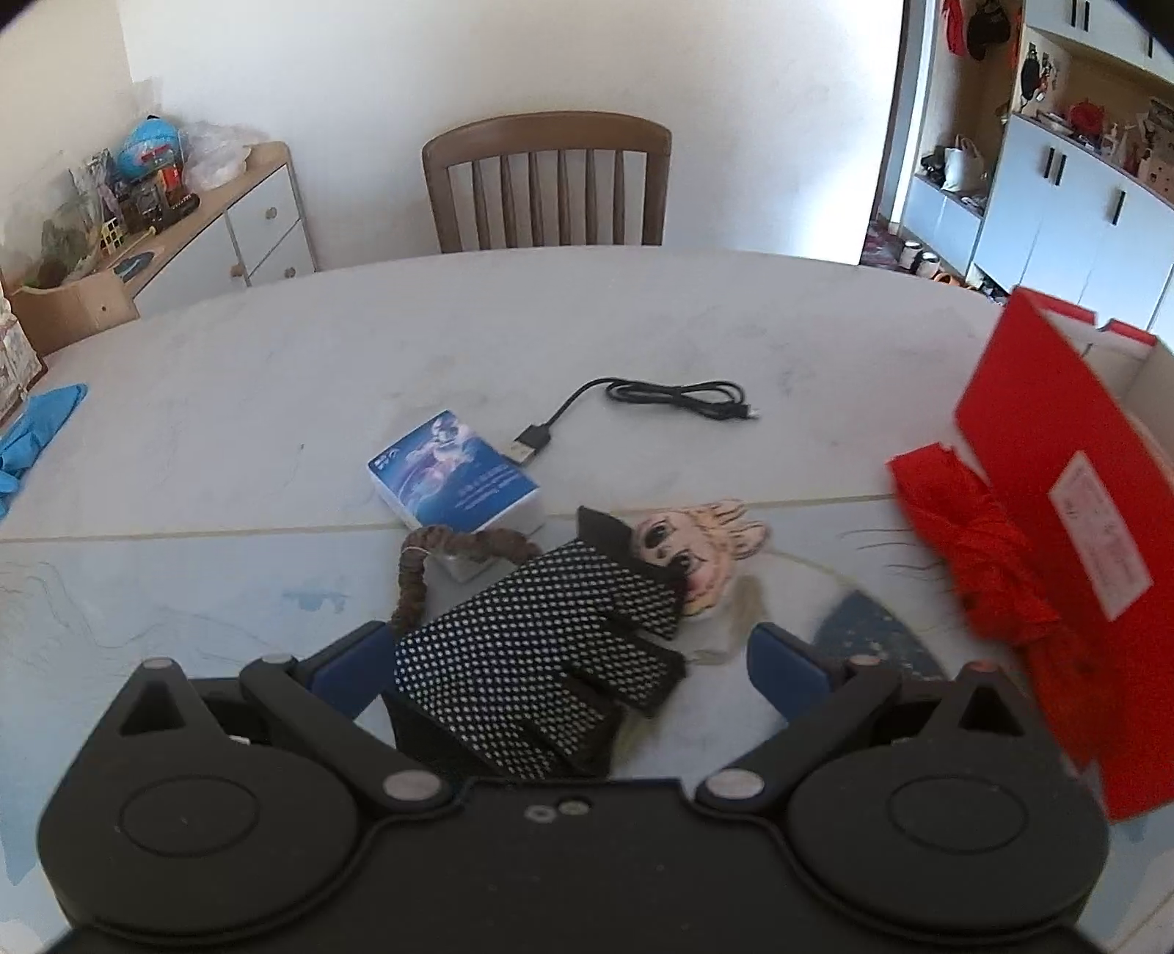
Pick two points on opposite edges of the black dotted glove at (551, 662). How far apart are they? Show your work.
Actual size ≈ 7.6 cm
Opposite edges: (494, 582), (613, 749)
Size in pixels = √((613 - 494)² + (749 - 582)²) = 205 px
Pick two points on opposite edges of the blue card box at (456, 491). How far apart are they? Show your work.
Actual size ≈ 5.2 cm
Opposite edges: (416, 527), (501, 453)
Size in pixels = √((501 - 416)² + (527 - 453)²) = 113 px
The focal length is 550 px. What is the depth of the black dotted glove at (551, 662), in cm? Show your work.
Depth = focal length × actual size / size in pixels = 550 × 7.6 / 205 = 20.4 cm
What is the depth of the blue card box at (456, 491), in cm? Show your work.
Depth = focal length × actual size / size in pixels = 550 × 5.2 / 113 = 25.3 cm
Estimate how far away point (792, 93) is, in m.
0.821
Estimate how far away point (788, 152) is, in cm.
93.0
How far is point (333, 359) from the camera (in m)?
0.354
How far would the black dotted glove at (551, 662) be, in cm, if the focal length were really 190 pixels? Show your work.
Depth = focal length × actual size / size in pixels = 190 × 7.6 / 205 = 7.0 cm
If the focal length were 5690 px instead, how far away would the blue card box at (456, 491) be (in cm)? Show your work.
Depth = focal length × actual size / size in pixels = 5690 × 5.2 / 113 = 261.8 cm
